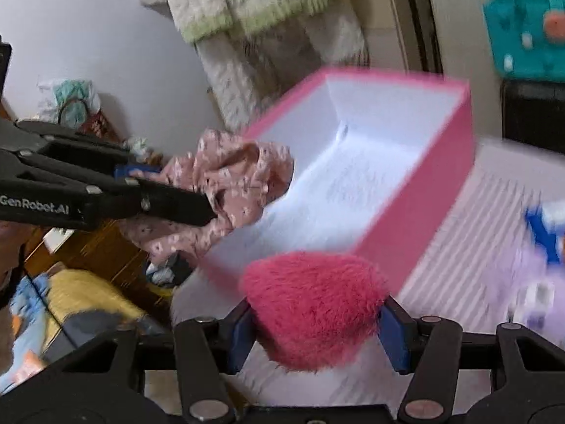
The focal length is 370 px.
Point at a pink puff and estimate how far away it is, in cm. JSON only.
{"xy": [315, 303], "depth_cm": 13.5}
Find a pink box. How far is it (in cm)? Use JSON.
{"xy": [382, 145], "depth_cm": 46.1}
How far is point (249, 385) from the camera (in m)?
0.295
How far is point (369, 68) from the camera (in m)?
1.245
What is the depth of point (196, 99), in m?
1.435
